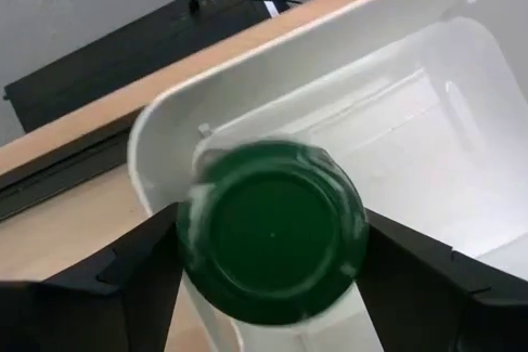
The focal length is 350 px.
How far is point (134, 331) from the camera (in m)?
0.065
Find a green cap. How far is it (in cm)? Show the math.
Position in the image: (271, 223)
Edge pixels: (188, 275), (355, 191)
Size in the image = √((355 - 188)² + (275 - 191)²) = 187 px
True size ≈ 4.4 cm
Distance = focal length × true size / size in the image = 350 × 4.4 / 187 = 8.2 cm
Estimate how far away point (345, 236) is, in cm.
8.0
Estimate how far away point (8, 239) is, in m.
0.197
